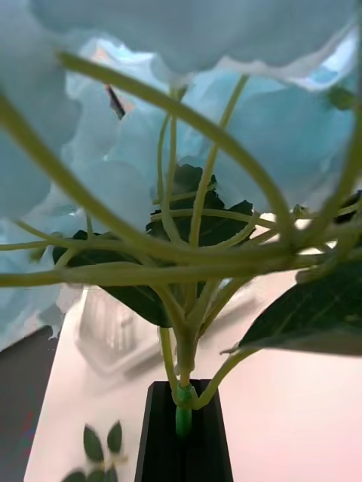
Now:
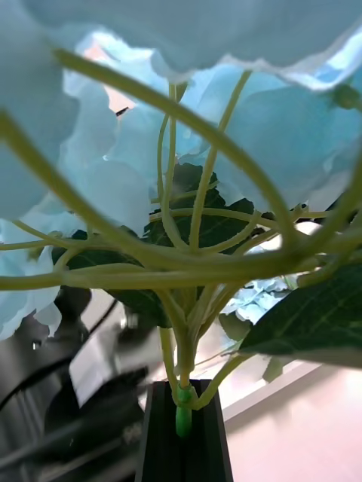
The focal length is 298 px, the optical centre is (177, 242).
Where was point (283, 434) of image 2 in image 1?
[205, 356]
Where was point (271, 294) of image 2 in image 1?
hidden
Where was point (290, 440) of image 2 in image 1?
[209, 360]
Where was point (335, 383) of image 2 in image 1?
[248, 319]
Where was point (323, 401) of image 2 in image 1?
[237, 332]
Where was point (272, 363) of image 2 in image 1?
hidden
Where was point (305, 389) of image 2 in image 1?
[227, 325]
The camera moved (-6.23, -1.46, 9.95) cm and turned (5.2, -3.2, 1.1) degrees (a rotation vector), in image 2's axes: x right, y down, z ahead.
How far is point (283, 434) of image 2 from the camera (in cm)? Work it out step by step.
Match in image 1: (205, 356)
Lens distortion: too large to triangulate
Depth by eye ≈ 39.7 cm
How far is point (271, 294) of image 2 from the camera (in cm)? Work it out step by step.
Match in image 1: hidden, so can't triangulate
Depth by eye ≈ 47.2 cm
